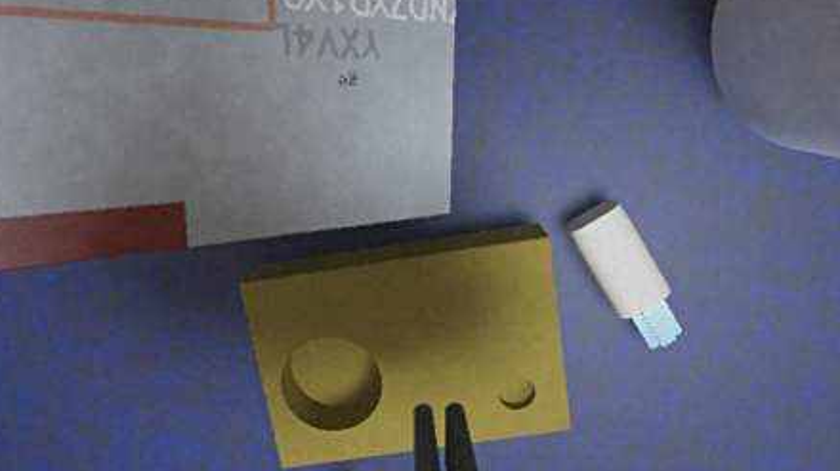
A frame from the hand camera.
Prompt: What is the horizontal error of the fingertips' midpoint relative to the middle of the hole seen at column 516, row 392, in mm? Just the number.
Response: 28

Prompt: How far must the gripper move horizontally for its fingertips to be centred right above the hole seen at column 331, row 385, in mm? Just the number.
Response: 34

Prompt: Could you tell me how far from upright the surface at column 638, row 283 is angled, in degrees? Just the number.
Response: 90

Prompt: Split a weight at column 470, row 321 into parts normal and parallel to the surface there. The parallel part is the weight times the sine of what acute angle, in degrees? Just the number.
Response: 0

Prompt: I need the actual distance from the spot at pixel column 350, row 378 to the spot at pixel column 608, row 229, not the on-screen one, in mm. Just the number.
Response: 101

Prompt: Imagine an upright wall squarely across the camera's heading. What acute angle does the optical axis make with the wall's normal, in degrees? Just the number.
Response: 77

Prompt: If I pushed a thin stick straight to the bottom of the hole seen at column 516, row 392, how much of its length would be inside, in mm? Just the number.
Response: 5

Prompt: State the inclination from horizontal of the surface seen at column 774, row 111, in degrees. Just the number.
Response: 89

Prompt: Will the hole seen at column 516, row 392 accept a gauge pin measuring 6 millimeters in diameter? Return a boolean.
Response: True

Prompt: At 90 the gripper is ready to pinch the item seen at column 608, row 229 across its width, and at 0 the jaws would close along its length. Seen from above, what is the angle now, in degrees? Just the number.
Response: 58

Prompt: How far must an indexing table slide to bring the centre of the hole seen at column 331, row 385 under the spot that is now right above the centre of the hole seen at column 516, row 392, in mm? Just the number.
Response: 60

